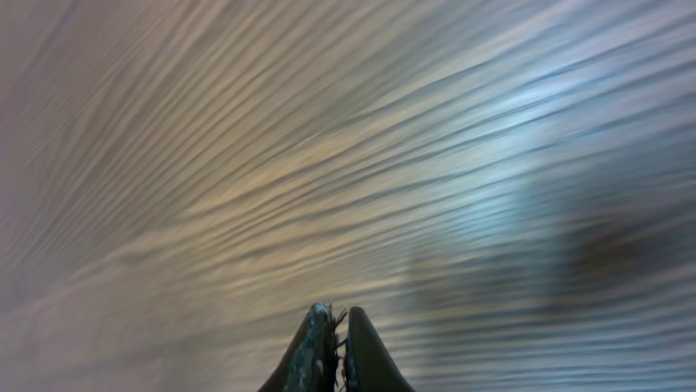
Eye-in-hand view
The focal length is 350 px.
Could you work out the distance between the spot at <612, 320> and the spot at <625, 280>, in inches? It comes to 0.5 inches.
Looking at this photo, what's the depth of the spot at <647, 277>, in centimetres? Maybe 10.6 centimetres.
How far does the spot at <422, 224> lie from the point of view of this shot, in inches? Roughly 5.5 inches from the viewpoint.
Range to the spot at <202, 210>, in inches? That's 8.2 inches.
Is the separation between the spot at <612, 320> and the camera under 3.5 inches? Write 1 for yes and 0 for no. 0
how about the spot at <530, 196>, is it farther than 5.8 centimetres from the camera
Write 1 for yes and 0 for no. 1
